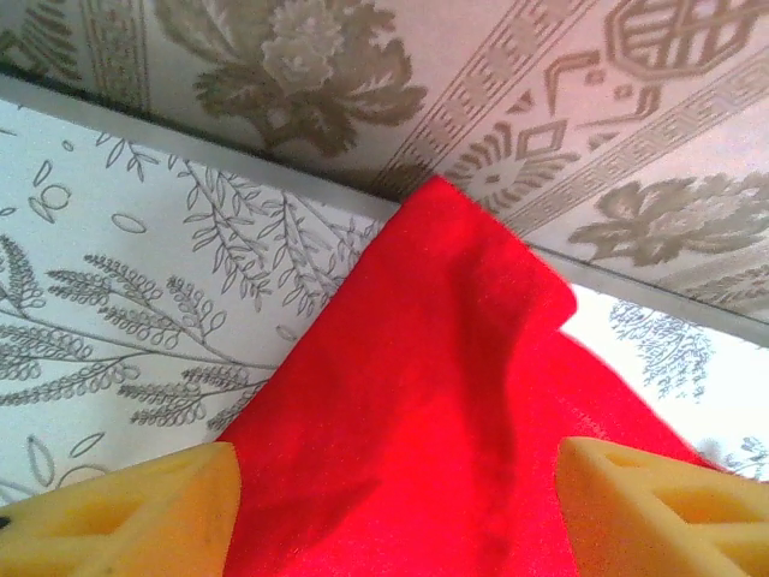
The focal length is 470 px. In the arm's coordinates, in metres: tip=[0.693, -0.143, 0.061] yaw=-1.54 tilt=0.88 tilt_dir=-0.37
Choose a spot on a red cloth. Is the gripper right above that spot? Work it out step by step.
Red cloth: pixel (397, 447)
Going straight down, the gripper lands at: (354, 459)
Gap right in the image: about 0.011 m
Gap up in the image: about 0.003 m
Image right, in the arm's axes = (cos(yaw), sin(yaw)) = (cos(-1.54), sin(-1.54)) = (0.031, -1.000)
Image up, in the arm's axes = (-sin(yaw), cos(yaw)) = (1.000, 0.031)
Move = gap right * image right + gap up * image up = 0.011 * (0.031, -1.000) + 0.003 * (1.000, 0.031) = (0.003, -0.011) m
New position = tip + move = (0.693, -0.143) + (0.003, -0.011) = (0.696, -0.154) m
Length of the move = sqrt(0.003^2 + (-0.011)^2) = 0.011 m
Lined up (within 0.02 m)? 0.011 < 0.02, so yes
